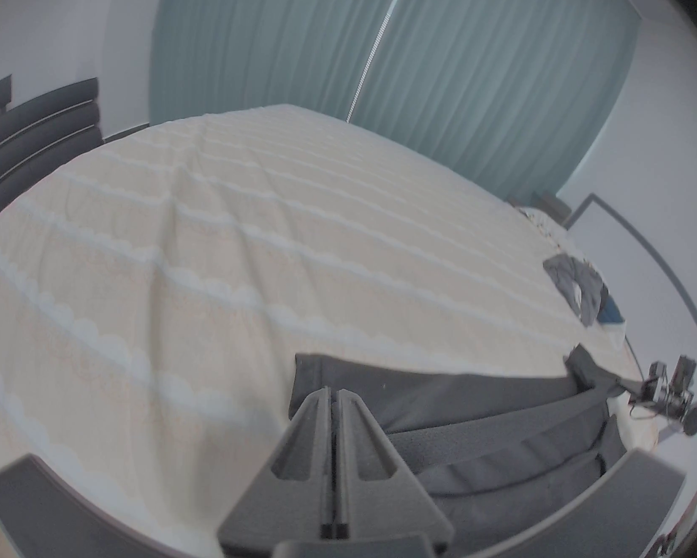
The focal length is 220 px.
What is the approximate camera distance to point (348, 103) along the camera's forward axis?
1.142 meters

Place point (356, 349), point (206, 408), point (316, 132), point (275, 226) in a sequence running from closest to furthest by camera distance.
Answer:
point (206, 408) → point (356, 349) → point (275, 226) → point (316, 132)

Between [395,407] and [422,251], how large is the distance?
8.54 inches

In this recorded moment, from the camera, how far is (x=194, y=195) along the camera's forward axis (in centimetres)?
20.6

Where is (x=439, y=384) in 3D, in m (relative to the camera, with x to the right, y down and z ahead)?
(0.071, 0.080, 0.153)

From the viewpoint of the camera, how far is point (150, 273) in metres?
0.128

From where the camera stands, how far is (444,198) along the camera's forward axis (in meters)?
0.548

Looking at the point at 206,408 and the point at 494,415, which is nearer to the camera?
the point at 206,408

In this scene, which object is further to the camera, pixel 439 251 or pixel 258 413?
pixel 439 251

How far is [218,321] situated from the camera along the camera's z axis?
0.432 feet

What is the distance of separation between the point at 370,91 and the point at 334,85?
0.221m

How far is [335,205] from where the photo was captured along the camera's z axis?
29.4 cm

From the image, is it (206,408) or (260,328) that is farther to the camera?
(260,328)

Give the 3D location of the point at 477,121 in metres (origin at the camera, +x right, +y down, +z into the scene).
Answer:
(0.848, -1.010, 1.122)

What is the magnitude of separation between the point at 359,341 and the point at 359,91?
149.3 cm

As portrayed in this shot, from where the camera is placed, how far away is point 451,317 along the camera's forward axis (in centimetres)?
22.6

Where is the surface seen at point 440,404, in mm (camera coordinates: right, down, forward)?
(68, 90, 140)

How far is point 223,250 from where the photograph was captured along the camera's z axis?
6.74 inches

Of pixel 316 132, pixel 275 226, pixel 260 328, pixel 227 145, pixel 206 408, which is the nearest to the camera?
pixel 206 408

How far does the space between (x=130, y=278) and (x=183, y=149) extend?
285 millimetres

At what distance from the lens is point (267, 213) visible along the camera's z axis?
22.8cm

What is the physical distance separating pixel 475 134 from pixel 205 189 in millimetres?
1632

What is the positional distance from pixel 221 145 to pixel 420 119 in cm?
132.8
